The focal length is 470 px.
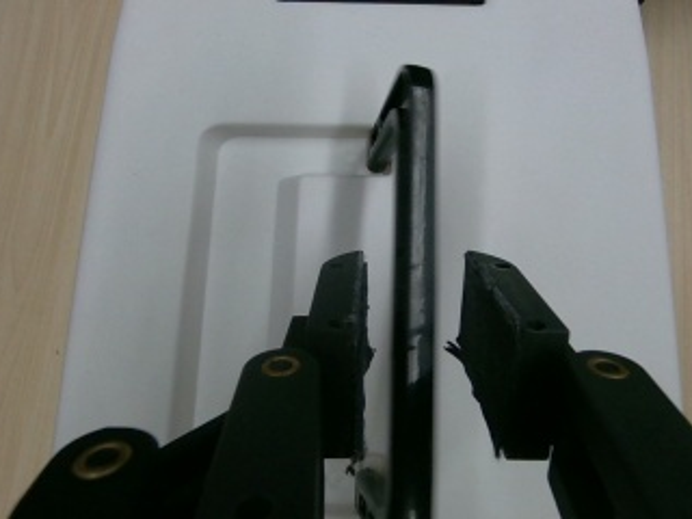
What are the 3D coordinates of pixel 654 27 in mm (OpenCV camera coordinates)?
(204, -154, 297)

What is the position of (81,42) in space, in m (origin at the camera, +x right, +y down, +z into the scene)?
(-0.178, -0.146, 0.325)

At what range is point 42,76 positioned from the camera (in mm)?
323

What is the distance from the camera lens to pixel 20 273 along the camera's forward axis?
0.984 feet

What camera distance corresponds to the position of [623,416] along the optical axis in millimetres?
58

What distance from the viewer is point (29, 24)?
330mm

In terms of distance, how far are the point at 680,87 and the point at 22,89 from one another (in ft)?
1.413

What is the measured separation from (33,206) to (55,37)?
118mm

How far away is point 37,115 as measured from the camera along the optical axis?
31.8 centimetres

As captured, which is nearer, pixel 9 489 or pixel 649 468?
pixel 649 468

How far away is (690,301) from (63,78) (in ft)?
1.383

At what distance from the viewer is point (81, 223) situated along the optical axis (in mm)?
303

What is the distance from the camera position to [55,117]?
1.039 feet

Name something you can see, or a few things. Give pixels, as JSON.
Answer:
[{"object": "handle", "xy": [414, 217]}]

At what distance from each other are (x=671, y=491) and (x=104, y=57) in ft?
1.223

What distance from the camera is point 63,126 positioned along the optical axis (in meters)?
0.315
